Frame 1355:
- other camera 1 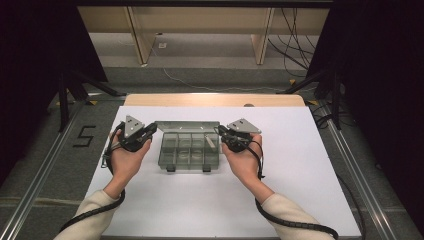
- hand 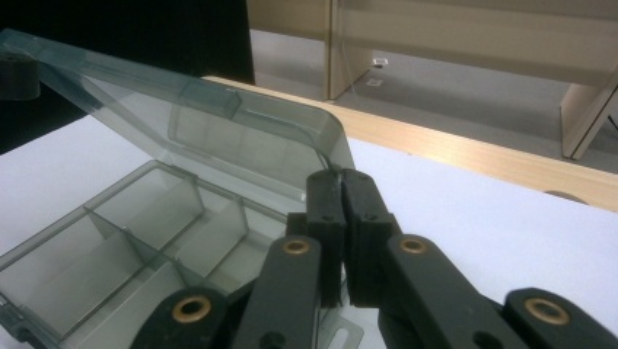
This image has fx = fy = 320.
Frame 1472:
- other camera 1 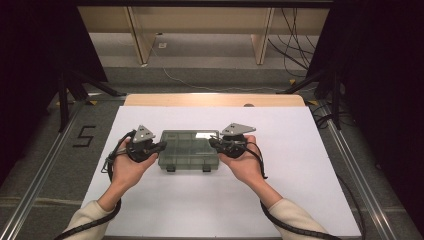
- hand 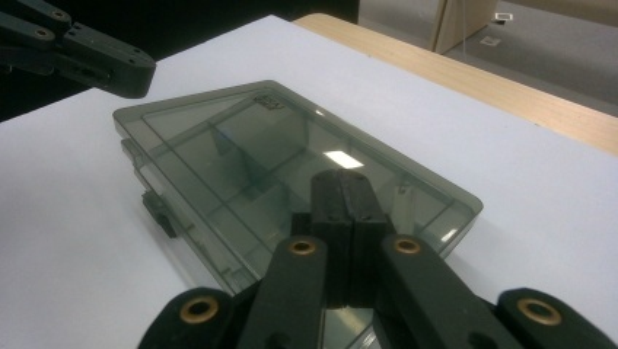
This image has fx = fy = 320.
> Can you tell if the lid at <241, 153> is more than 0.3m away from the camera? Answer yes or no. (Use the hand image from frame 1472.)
No
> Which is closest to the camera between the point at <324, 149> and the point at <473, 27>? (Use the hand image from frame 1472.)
The point at <324, 149> is nearer.
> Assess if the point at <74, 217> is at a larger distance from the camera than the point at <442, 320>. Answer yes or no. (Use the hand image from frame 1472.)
Yes
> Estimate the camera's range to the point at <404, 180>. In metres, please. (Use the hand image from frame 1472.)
About 0.2m.
